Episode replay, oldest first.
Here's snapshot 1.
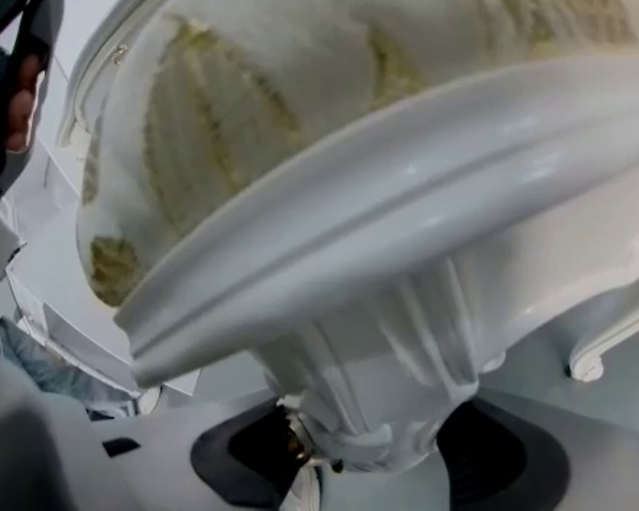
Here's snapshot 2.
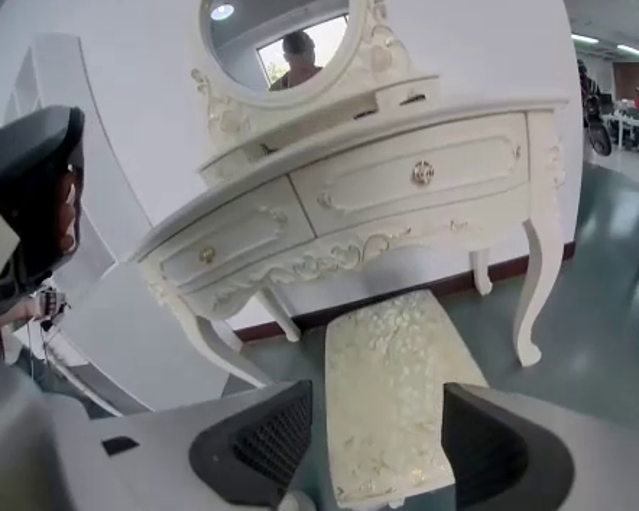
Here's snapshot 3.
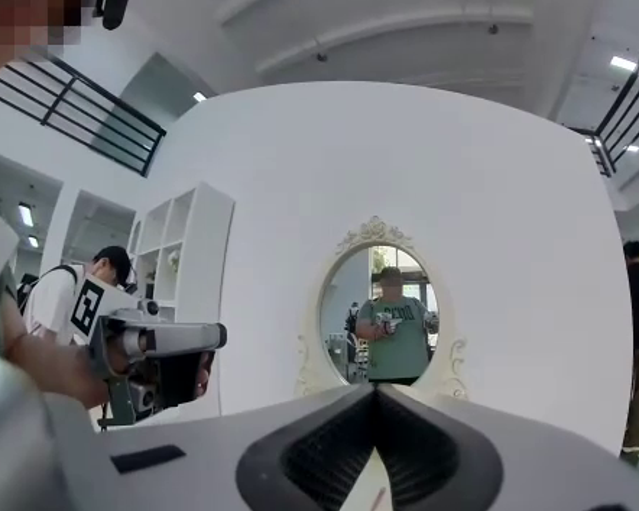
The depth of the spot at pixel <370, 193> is 34.0 inches.
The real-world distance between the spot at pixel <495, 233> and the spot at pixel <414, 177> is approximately 14.9 inches.
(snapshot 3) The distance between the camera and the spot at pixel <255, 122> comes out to 57.3 inches.
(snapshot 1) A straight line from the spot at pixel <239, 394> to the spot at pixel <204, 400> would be 8.3 inches long.
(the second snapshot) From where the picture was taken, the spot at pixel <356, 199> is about 13.9 inches away.
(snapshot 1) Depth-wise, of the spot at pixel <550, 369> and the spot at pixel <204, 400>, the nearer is the spot at pixel <550, 369>.
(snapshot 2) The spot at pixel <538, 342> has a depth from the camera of 19.5 inches.
